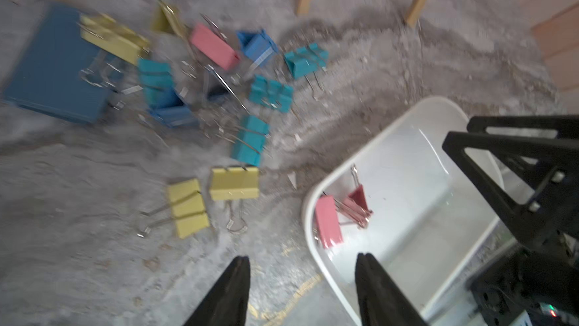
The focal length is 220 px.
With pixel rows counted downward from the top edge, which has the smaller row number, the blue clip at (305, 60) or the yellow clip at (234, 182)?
The blue clip.

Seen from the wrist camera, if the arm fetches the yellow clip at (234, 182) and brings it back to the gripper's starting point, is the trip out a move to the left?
Yes.

